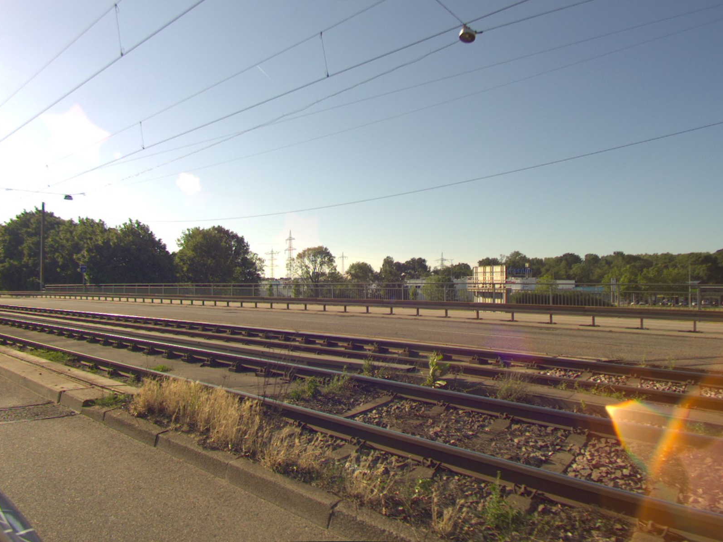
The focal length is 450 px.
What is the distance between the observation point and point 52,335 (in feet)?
38.3

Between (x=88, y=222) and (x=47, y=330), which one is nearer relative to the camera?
(x=47, y=330)

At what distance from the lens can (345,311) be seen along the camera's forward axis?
913 inches

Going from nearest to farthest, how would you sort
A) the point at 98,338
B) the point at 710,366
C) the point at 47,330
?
the point at 710,366 → the point at 98,338 → the point at 47,330

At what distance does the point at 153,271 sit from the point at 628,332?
5272 cm

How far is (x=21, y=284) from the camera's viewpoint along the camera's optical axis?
2444 inches

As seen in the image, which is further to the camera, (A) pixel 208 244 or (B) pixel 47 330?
(A) pixel 208 244

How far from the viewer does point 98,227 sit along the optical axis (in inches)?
2211

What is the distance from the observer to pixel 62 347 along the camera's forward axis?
32.0ft

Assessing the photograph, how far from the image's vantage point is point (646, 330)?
44.9ft

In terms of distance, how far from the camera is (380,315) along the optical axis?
66.0ft

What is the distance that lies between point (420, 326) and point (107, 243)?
49.2 m

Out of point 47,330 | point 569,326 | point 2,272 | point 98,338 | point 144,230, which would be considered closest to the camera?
point 98,338

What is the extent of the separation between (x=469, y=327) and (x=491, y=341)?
4047 mm

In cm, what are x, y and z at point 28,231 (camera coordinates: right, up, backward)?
(-5589, 640, -7360)

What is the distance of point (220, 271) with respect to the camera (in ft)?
257

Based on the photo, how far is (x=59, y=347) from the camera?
9727 millimetres

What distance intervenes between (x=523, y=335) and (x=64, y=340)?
38.9ft

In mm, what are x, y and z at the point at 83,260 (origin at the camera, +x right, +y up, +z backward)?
(-32541, 1177, -51640)

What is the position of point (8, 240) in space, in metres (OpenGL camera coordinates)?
(-54.82, 4.59, -68.11)

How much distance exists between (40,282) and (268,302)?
5048 cm

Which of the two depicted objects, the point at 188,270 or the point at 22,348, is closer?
the point at 22,348

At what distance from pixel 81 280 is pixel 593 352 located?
6180 cm
